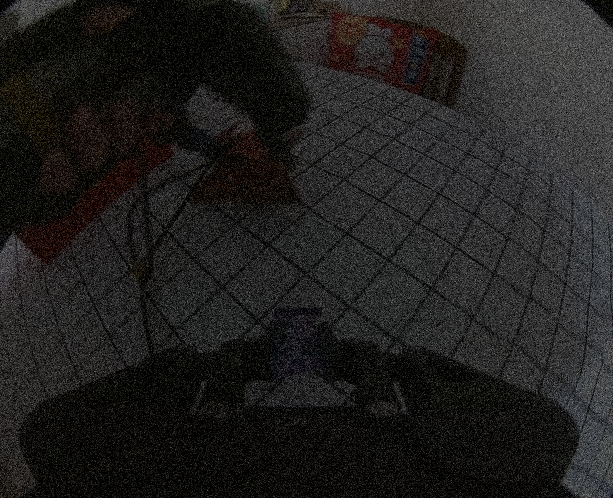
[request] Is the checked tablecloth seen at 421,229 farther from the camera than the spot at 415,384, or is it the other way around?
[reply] The checked tablecloth seen at 421,229
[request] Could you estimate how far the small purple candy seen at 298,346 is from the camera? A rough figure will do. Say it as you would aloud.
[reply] One hundred twenty-seven millimetres
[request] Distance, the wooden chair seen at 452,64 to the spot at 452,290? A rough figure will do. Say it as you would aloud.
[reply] Eight hundred fifty-seven millimetres
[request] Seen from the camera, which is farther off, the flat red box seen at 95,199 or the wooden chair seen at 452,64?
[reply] The wooden chair
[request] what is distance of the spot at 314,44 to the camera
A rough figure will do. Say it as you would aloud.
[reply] Seven hundred forty-seven millimetres
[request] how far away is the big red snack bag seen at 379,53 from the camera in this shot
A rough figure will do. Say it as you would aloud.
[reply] Seven hundred nine millimetres
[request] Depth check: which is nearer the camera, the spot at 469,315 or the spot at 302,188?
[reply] The spot at 469,315
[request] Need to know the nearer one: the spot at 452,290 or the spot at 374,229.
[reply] The spot at 452,290
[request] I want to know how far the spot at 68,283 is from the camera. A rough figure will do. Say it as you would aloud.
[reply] Two hundred twelve millimetres
